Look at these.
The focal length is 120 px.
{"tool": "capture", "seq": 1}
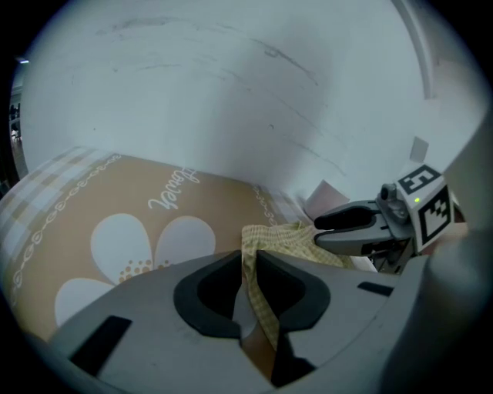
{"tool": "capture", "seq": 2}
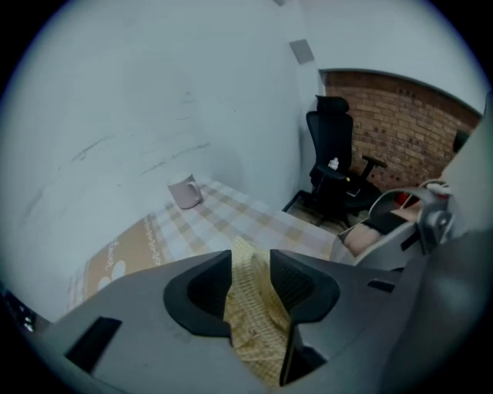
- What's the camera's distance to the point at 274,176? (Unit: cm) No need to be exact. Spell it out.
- eighty-six centimetres
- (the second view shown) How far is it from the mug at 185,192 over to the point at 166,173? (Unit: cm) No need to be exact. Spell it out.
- thirteen centimetres
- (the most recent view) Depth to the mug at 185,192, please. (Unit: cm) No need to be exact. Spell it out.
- thirty centimetres
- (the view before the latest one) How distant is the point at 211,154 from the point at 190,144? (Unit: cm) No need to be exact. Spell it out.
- five centimetres
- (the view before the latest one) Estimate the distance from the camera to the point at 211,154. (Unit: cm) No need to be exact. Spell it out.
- twenty-two centimetres
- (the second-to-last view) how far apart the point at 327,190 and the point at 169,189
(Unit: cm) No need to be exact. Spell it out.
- thirty centimetres
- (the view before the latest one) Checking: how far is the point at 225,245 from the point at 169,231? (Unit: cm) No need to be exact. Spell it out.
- six centimetres
